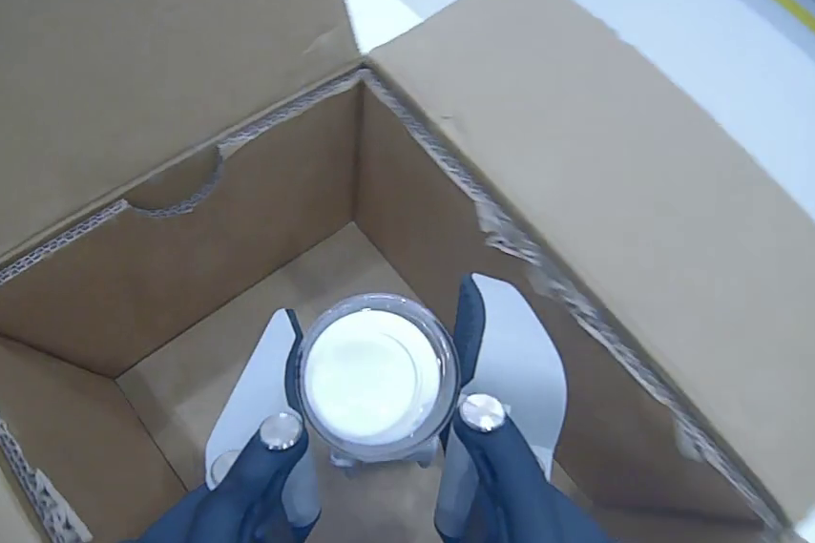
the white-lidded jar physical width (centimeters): 3.4
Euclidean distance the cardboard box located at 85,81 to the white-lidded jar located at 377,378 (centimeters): 17.2
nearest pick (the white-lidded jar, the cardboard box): white-lidded jar
